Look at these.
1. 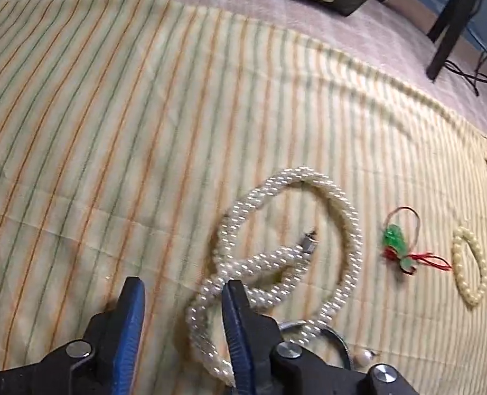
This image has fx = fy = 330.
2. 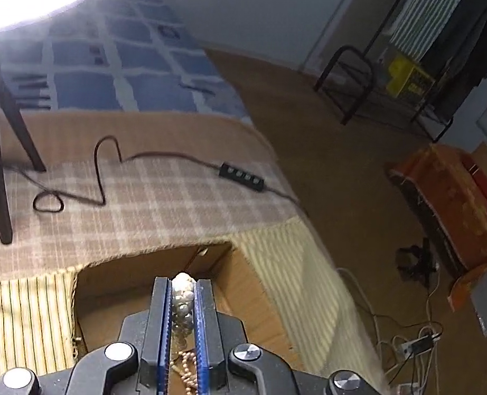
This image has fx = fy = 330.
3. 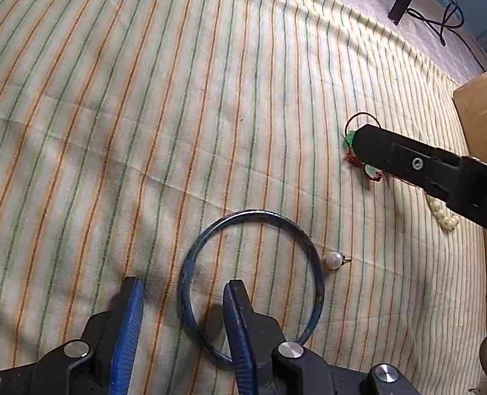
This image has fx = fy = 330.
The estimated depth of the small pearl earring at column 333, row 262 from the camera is 15.6 centimetres.
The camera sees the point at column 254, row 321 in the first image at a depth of 9.5 centimetres.
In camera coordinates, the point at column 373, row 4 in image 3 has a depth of 29.0 centimetres.
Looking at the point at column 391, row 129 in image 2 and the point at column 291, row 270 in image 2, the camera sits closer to the point at column 291, row 270 in image 2.
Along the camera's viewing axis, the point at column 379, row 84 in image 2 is 180.9 centimetres out.
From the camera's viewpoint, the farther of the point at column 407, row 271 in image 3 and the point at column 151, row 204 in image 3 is the point at column 407, row 271 in image 3.
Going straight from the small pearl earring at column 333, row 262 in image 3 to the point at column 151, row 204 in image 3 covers 9.2 centimetres.
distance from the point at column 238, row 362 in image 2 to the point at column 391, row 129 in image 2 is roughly 246.9 centimetres
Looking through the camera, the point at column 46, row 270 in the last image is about 10.0 centimetres away.
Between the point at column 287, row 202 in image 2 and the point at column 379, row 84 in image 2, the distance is 167.6 centimetres.
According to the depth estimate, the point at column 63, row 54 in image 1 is 14.5 centimetres from the camera.
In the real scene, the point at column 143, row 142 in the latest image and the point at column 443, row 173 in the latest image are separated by 12.9 centimetres, point to point.
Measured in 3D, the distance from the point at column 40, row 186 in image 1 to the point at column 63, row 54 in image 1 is 7.9 centimetres.
